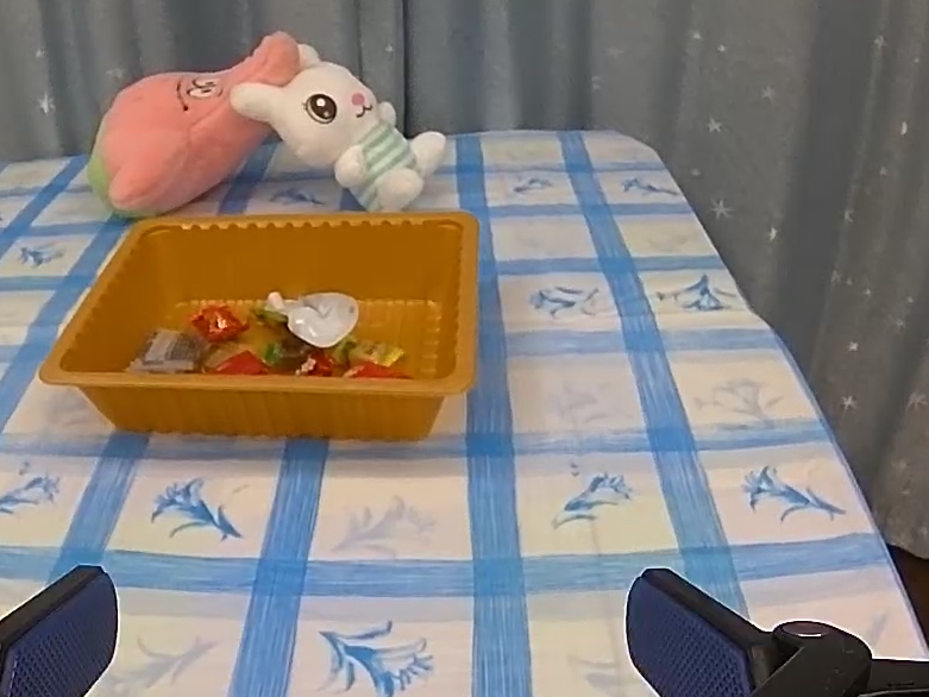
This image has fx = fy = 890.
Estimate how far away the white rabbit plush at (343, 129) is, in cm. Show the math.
Physical size ≈ 15.9 cm
Endpoints: (277, 85), (424, 184)
Size in the image = sqrt((424 - 277)^2 + (184 - 85)^2) = 177 px
Distance from the camera = focal length * physical size / size in the image = 890 * 15.9 / 177 = 79.9 cm
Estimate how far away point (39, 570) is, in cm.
47.8
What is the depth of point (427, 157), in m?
0.814
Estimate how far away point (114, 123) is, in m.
0.812
